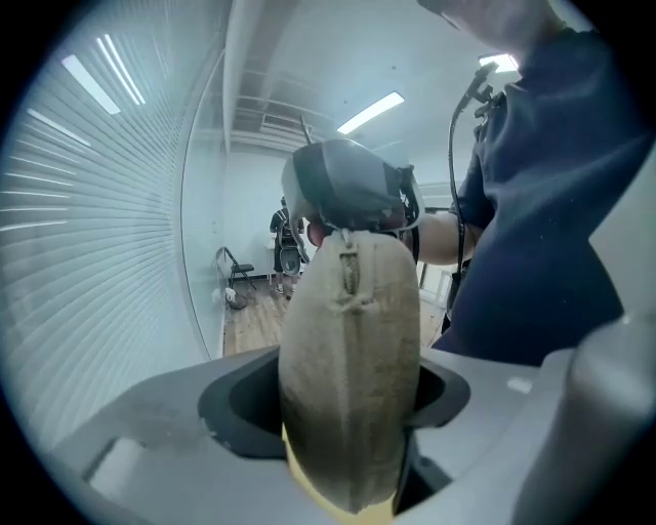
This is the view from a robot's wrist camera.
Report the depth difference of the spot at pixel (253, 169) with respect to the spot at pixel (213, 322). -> 1.54 m
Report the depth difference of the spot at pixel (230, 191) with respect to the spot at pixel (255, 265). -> -0.62 m
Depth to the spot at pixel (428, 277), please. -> 2.83 m
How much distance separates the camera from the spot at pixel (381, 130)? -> 2.69 m
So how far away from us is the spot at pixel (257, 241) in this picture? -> 3.10 m
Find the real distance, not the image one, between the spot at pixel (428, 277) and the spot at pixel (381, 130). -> 3.32 m
